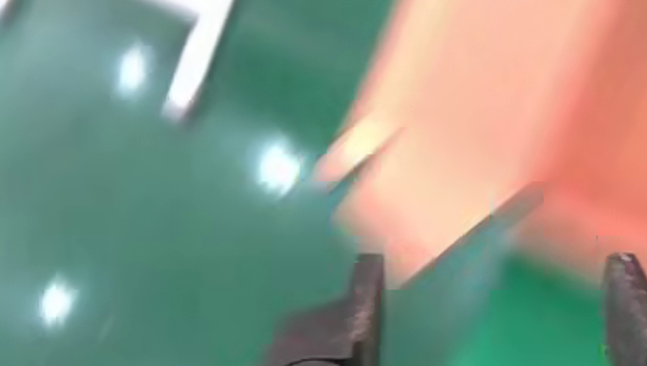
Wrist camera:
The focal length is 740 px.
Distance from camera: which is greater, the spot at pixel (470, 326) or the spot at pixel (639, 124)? The spot at pixel (470, 326).
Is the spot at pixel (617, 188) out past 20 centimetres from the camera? Yep.
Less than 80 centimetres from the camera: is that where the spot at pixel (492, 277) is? Yep.
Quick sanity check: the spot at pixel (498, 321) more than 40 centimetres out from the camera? Nope.
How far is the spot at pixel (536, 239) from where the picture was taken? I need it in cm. 31.3 centimetres.
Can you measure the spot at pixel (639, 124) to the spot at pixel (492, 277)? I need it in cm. 9.4 centimetres.
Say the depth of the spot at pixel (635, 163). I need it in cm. 28.2 centimetres.
